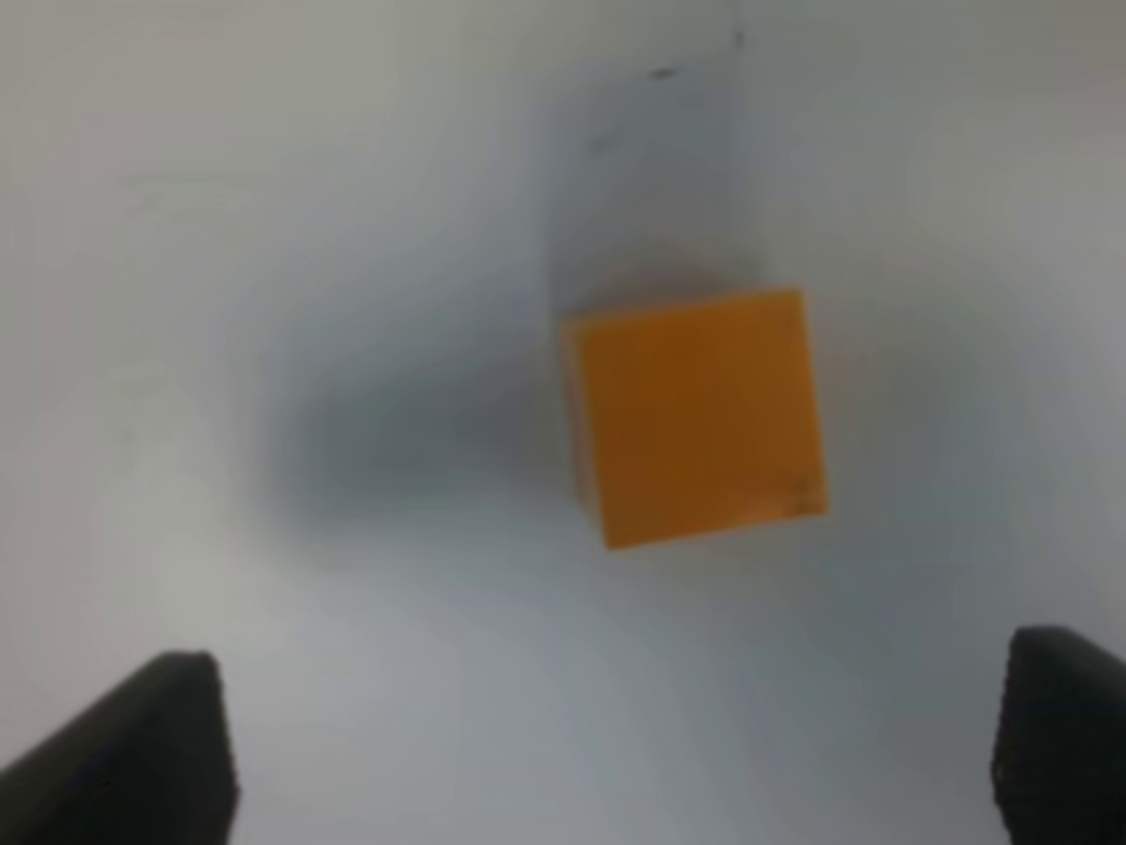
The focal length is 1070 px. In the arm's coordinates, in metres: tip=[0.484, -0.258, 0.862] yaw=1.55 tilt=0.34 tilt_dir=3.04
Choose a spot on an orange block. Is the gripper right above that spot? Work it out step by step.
Orange block: pixel (694, 404)
Spot straight below the gripper: (547, 538)
Offset right in the picture ≈ 0.023 m
Offset up in the picture ≈ 0.029 m
Picture right, in the arm's axes = (cos(yaw), sin(yaw)) = (cos(1.55), sin(1.55)) = (0.021, 1.000)
Picture up, in the arm's axes = (-sin(yaw), cos(yaw)) = (-1.000, 0.021)
Move = offset right × picture right + offset up × picture up = 0.023 × (0.021, 1.000) + 0.029 × (-1.000, 0.021) = (-0.029, 0.024) m
Goal = tip + move = (0.484, -0.258) + (-0.029, 0.024) = (0.455, -0.234) m
Length of the move = √((-0.029)² + 0.024²) = 0.038 m
Lined up (within 0.02 m)? 0.038 ≥ 0.02, so no
